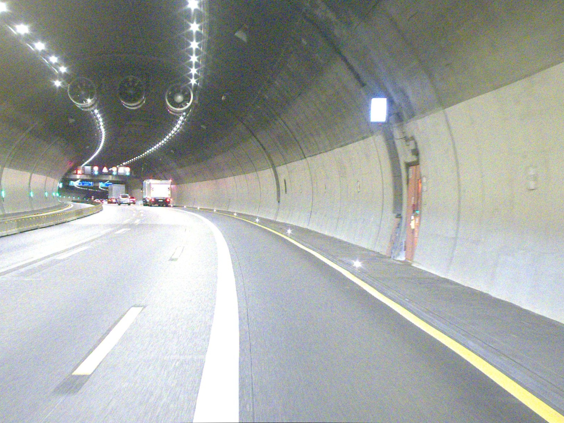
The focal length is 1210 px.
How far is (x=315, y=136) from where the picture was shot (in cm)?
4745

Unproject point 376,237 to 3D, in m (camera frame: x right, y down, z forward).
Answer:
(2.63, 0.70, 33.56)

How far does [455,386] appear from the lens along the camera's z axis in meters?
10.0

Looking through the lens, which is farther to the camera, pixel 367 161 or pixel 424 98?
pixel 367 161

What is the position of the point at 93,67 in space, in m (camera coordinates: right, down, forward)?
(-9.53, -7.25, 61.11)

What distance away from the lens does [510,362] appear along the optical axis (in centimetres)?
1095

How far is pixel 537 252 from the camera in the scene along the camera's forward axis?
16157mm

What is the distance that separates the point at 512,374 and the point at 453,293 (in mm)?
8860

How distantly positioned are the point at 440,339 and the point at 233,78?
42.2 metres

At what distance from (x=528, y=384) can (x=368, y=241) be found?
25237 mm

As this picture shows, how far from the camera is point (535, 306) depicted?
15.7 meters

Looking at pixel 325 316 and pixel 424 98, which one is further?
pixel 424 98

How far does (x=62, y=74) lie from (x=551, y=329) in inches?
1923

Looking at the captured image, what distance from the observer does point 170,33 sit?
47.1m

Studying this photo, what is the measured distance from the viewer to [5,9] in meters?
39.8

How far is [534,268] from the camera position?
16.2 m

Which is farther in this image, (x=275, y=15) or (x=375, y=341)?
(x=275, y=15)

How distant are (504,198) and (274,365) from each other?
836cm

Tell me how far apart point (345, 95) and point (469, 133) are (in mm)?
13295

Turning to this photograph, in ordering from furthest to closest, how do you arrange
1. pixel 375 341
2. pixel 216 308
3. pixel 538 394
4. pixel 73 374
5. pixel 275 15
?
1. pixel 275 15
2. pixel 216 308
3. pixel 375 341
4. pixel 73 374
5. pixel 538 394

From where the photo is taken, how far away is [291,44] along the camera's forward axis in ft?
115

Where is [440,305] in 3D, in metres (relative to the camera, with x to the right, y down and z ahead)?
(2.21, 1.30, 16.88)

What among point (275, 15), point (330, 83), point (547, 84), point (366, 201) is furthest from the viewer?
point (366, 201)
